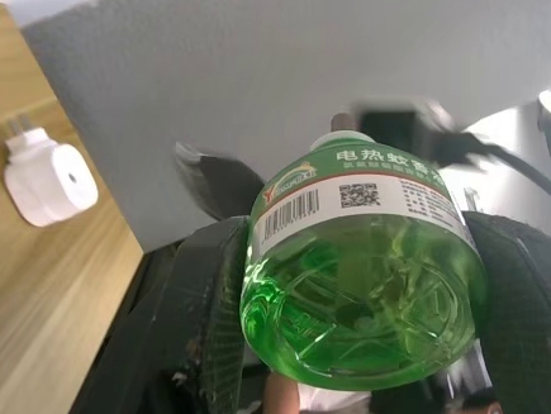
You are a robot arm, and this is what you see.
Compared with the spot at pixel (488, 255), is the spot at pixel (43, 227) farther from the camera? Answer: yes
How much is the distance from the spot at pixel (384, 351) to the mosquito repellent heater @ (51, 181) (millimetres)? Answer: Looks like 349 millimeters.
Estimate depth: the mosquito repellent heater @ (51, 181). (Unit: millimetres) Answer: Roughly 382 millimeters from the viewpoint.
